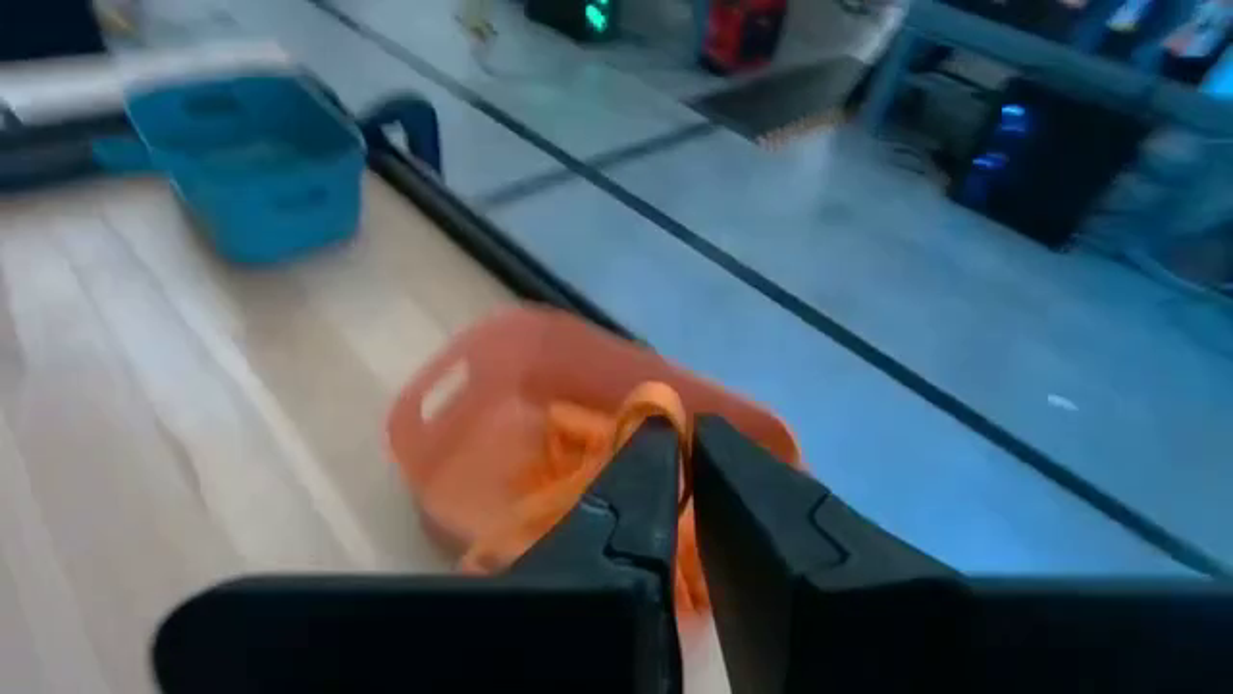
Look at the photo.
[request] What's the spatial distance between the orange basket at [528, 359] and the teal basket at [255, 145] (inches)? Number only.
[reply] 13
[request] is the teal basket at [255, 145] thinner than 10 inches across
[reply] Yes.
